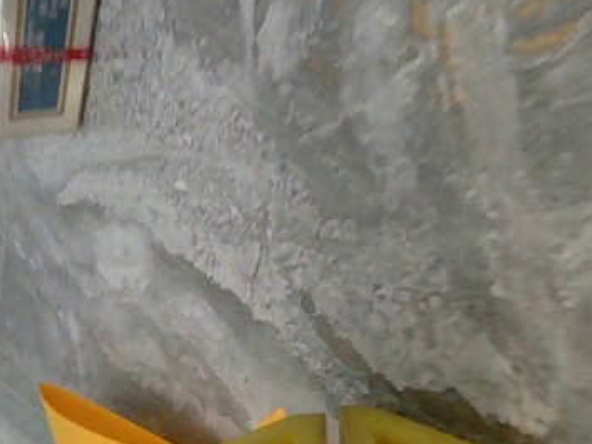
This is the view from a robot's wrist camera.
Q: Let me know the depth of point [361, 248]. Give it in centimeters.
A: 8.9cm.
Q: Is point [431, 82] nearer than 4cm to the camera or not? (yes/no)
A: No.
Q: Which lies at the greater depth: point [275, 263] or point [440, 151]?
A: Point [275, 263].
Q: Checking: how far is point [213, 36] from my camera right now, in centimeters?
A: 10.1cm.
Q: How far back from the lens is point [207, 309], in centimeters?
A: 12.0cm.
Q: Taking 20cm as the threshold, is point [185, 342] beyond it from the camera? (yes/no)
A: No.
